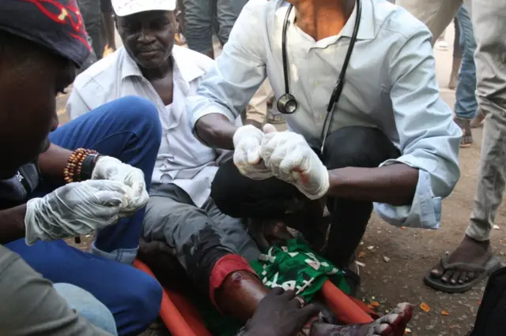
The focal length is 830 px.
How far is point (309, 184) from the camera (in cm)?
182.5
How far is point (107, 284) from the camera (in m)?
1.893
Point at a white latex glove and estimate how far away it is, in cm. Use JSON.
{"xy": [76, 210], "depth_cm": 177.9}
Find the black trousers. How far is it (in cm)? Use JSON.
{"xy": [284, 192], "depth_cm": 217.3}
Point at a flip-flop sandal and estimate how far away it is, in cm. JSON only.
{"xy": [466, 267], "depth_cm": 231.9}
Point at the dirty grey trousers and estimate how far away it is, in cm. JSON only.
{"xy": [194, 230], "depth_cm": 210.8}
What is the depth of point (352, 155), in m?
2.039
